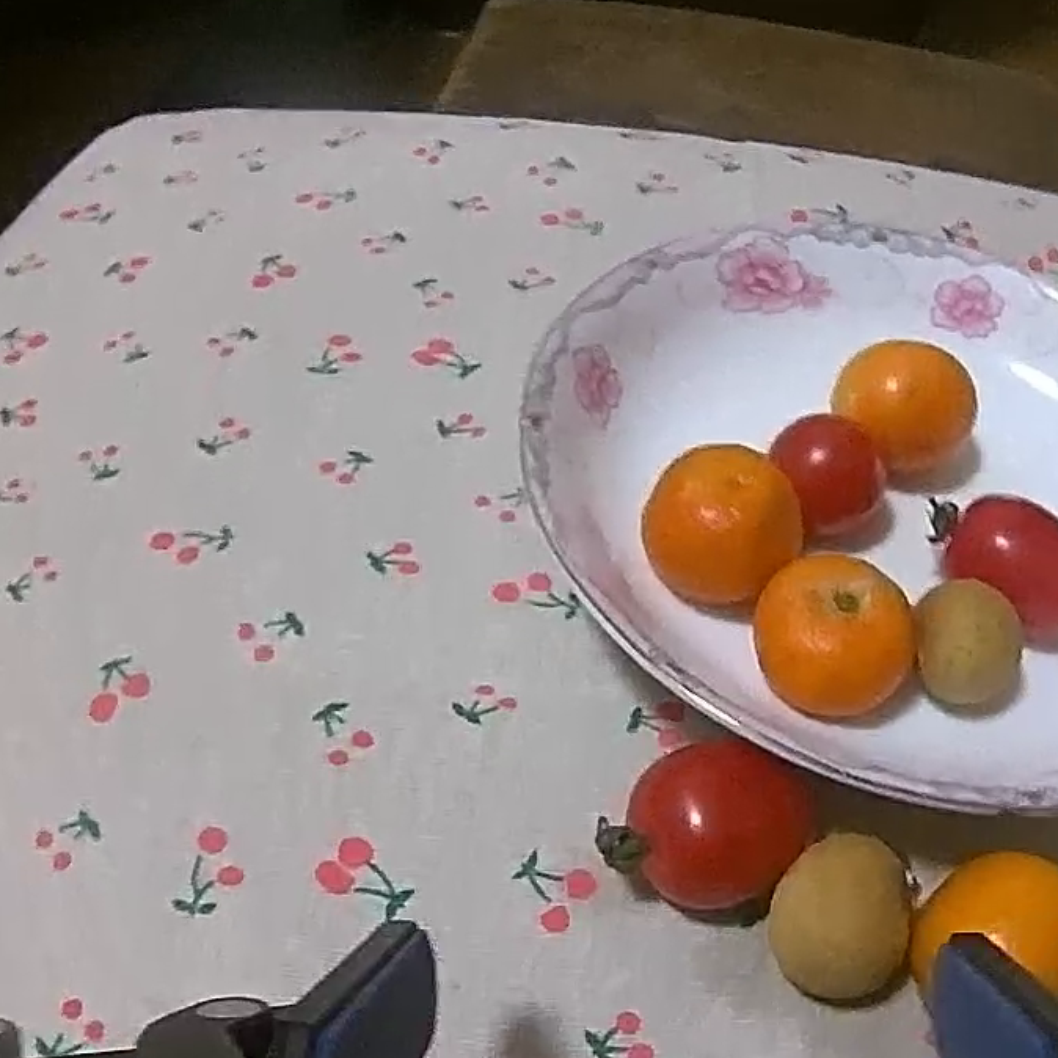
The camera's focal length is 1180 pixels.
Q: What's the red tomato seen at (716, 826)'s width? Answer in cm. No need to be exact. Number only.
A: 3
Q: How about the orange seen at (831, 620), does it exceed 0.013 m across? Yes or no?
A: Yes.
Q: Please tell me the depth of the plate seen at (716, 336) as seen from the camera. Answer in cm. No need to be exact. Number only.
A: 30
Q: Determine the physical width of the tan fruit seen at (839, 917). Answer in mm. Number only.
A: 25
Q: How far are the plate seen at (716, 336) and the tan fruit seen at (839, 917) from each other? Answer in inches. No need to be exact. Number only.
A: 7
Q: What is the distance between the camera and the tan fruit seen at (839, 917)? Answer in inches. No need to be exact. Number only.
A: 8
